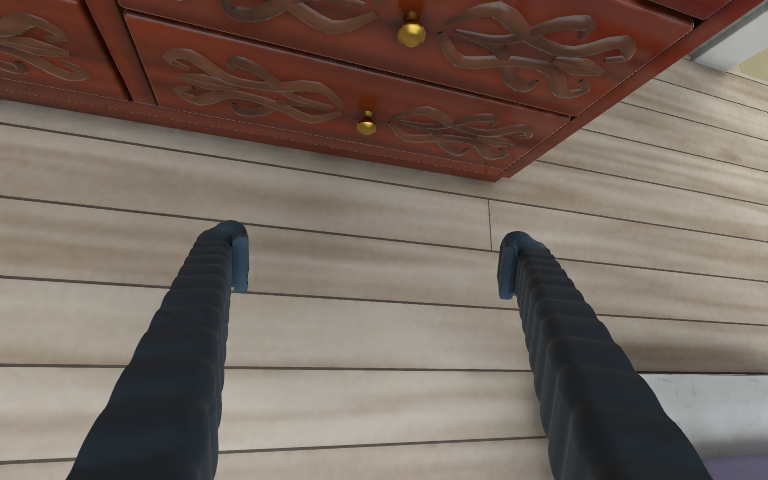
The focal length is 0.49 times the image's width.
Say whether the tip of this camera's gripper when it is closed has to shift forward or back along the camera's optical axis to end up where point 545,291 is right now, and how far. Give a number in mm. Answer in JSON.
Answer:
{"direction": "back", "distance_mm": 126}

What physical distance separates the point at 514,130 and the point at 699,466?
45.6cm

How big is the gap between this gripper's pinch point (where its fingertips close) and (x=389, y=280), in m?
0.261

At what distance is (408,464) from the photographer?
1.634 ft

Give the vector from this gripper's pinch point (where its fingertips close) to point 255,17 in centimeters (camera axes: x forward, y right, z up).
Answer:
(2.4, -10.2, 20.1)

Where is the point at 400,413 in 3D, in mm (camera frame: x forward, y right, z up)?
(512, 22, -231)

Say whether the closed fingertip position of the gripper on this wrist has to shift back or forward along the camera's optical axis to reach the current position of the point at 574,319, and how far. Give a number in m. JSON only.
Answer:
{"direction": "back", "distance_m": 0.159}

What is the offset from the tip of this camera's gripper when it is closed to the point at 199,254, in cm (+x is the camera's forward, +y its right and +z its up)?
(-8.6, -9.7, 0.4)

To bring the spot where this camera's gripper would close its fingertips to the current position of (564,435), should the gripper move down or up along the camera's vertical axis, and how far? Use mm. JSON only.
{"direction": "down", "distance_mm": 39}

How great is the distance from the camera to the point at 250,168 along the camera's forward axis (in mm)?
542

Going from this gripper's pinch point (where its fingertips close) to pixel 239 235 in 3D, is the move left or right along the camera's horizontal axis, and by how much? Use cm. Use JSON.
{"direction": "left", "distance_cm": 9.1}

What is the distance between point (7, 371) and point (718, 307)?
1101 mm

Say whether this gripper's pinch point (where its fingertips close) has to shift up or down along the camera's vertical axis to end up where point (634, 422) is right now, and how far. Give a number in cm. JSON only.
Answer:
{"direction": "down", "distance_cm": 2.9}

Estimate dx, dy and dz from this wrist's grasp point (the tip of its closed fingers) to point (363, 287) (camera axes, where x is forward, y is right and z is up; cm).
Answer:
(24.1, -2.2, -5.5)

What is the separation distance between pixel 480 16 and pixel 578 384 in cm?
31.7

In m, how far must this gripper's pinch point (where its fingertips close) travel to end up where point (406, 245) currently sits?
0.283

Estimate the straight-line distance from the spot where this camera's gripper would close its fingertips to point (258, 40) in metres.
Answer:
0.238

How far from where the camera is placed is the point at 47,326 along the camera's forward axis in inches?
16.67

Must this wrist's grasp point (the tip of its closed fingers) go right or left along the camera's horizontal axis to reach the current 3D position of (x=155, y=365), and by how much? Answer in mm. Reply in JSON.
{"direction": "left", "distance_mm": 52}

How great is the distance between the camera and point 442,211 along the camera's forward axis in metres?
0.618
